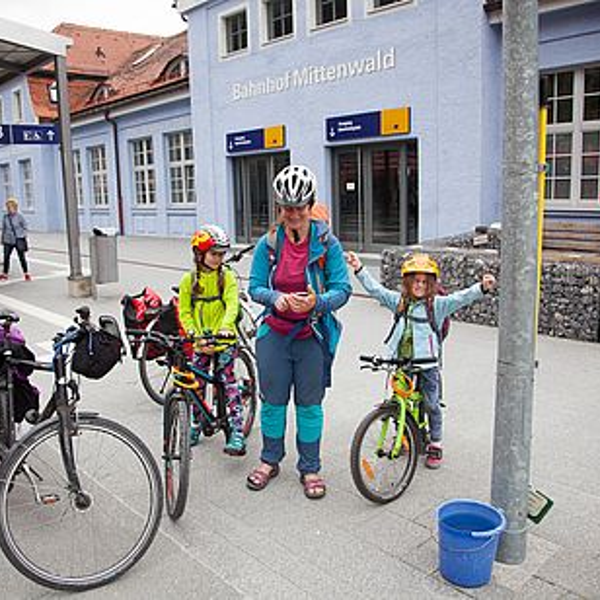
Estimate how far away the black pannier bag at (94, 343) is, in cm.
326.4
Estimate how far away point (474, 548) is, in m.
2.938
